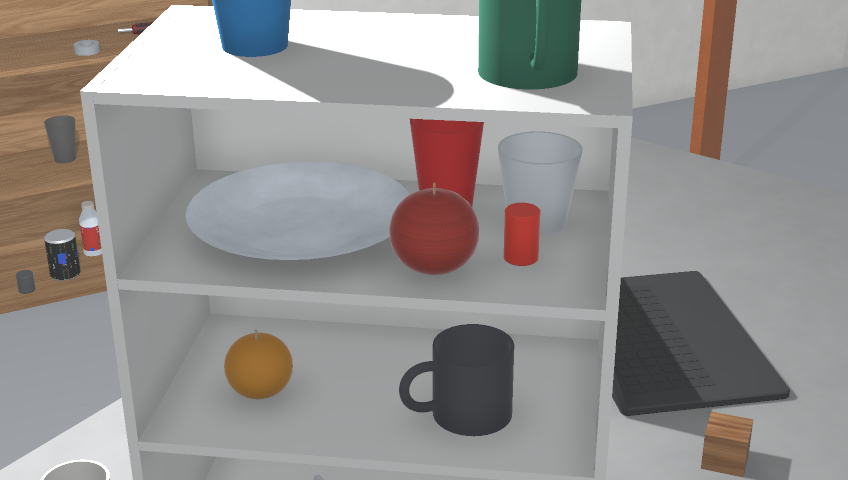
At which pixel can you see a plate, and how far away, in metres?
(296,210), 1.254 metres

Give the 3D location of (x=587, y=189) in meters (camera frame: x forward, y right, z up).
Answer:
(1.302, 0.166, 0.051)

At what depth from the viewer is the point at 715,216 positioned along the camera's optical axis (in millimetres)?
2071

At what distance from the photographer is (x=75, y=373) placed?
281.7 centimetres

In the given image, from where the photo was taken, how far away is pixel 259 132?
4.344 ft

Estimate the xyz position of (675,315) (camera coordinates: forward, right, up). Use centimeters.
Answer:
(176.9, 34.7, -10.4)

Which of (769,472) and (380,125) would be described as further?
(769,472)

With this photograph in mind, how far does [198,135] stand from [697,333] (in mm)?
756

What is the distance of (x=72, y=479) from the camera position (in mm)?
1326

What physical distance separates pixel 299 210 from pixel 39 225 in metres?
2.172

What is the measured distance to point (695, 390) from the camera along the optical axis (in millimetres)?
1605

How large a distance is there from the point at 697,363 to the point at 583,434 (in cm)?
47.6

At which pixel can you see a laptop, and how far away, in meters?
[684, 349], 1.688 meters

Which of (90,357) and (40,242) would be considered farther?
(40,242)

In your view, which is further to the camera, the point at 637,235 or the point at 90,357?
the point at 90,357

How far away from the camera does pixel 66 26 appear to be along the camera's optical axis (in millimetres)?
3073

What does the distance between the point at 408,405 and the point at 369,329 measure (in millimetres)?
195

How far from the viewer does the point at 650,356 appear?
1.674m

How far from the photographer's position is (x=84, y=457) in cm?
150.8
